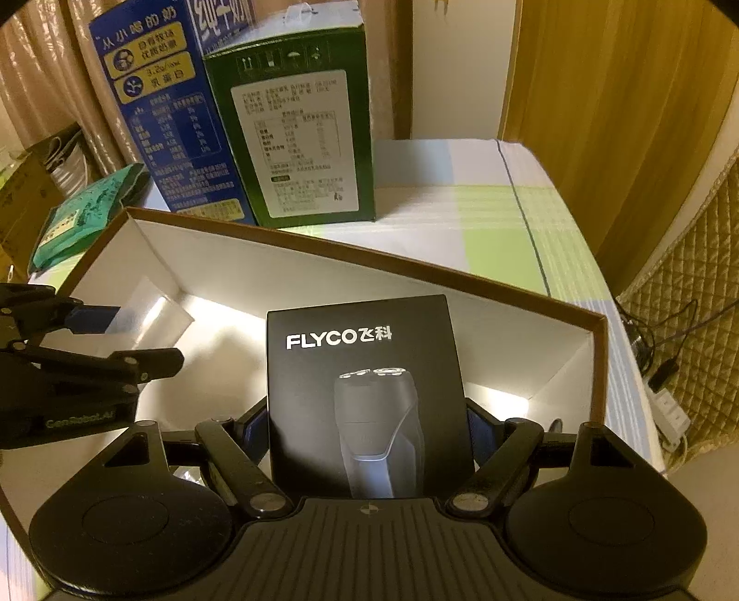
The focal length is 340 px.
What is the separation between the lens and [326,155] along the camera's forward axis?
0.898ft

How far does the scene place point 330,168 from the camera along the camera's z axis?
11.24 inches

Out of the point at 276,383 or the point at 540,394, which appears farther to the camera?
the point at 540,394

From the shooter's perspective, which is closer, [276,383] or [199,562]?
[199,562]

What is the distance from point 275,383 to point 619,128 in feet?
1.947

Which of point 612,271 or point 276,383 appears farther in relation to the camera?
point 612,271

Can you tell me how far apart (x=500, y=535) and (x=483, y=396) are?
200 mm

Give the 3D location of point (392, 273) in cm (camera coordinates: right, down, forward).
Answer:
(1.4, -2.5, 17.3)

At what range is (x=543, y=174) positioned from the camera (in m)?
0.382

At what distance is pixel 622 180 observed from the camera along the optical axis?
453 mm

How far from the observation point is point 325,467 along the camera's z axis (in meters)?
0.107

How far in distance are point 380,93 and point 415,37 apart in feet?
0.828

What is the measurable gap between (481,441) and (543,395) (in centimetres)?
12.5

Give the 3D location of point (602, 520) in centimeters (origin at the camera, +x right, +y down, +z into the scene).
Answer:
(4.4, 3.7, 4.5)

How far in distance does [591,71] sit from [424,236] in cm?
36.2

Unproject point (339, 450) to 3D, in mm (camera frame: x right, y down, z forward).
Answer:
(-8, 42, 108)

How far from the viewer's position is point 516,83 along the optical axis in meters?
0.340

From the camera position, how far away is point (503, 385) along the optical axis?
227 mm

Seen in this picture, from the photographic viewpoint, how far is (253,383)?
10.15 inches

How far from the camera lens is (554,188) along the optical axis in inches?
14.32

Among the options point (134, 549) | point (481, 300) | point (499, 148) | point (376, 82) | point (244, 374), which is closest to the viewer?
point (134, 549)

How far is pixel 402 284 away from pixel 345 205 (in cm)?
17.9

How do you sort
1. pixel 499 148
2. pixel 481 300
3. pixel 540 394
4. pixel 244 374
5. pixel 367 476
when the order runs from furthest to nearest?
pixel 499 148, pixel 244 374, pixel 540 394, pixel 481 300, pixel 367 476
